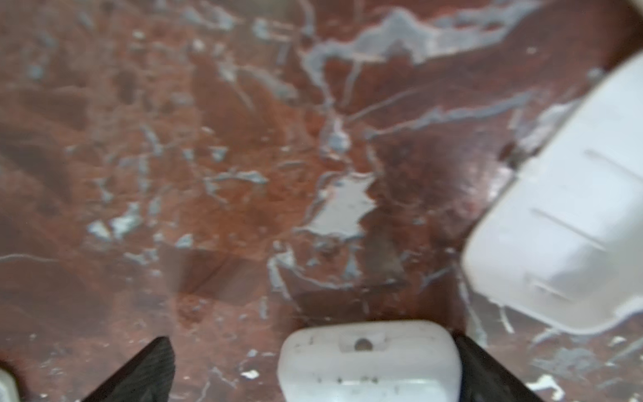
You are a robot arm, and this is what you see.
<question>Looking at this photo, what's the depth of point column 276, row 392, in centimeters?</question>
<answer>Maybe 11.6 centimeters.</answer>
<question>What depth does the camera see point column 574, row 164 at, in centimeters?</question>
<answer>About 6.5 centimeters from the camera.</answer>
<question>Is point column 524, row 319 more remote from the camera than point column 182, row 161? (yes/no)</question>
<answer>yes</answer>
